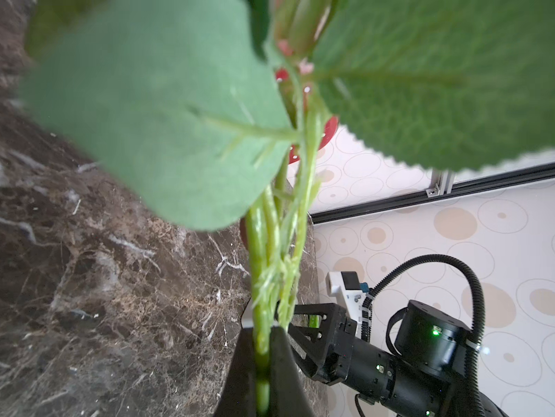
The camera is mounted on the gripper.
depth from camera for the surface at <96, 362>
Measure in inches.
6.4 inches.

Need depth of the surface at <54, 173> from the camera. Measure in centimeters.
16.0 centimeters.

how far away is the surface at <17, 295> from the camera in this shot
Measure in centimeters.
13.1 centimeters.

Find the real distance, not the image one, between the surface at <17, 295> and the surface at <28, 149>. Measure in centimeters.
9.2 centimeters.

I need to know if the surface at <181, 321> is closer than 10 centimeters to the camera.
No.

